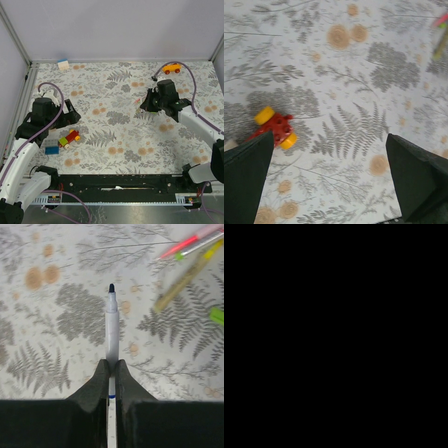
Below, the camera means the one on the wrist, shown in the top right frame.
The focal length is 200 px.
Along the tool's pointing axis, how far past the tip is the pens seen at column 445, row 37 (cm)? 31.3
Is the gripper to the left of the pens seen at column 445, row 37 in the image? Yes
